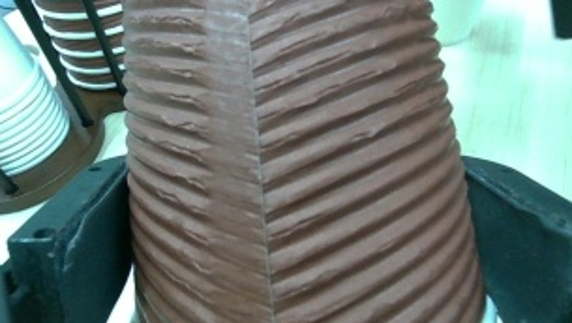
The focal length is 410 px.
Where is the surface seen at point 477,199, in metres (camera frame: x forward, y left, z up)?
(0.083, -0.038, -0.008)

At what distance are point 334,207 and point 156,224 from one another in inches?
1.21

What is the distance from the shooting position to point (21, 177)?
0.783ft

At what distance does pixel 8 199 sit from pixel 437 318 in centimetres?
25.0

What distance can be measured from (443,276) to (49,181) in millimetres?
241

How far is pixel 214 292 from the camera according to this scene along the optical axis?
6.2 centimetres

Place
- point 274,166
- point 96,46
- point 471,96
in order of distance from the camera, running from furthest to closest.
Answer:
1. point 471,96
2. point 96,46
3. point 274,166

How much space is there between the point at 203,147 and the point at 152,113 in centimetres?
1.2

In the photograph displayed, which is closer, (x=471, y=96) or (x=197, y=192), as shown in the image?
(x=197, y=192)

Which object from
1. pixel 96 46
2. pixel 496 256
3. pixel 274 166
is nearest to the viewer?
pixel 274 166

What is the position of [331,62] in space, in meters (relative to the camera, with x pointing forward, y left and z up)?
(0.059, -0.006, 0.014)

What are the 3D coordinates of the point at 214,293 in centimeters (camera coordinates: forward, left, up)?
(6.2, 1.1, -2.0)

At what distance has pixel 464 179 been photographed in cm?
7.9

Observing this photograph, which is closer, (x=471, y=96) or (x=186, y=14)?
(x=186, y=14)

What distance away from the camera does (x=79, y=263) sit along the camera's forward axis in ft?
0.218

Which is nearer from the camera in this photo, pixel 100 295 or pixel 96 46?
pixel 100 295

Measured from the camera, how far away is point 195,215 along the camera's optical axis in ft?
0.206

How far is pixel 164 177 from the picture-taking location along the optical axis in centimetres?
6.6

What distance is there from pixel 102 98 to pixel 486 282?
0.279 metres

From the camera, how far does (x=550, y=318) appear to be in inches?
2.72

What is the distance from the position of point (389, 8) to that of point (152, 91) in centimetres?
4.0

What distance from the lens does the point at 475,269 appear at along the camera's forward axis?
77 millimetres

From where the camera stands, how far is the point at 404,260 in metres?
0.064
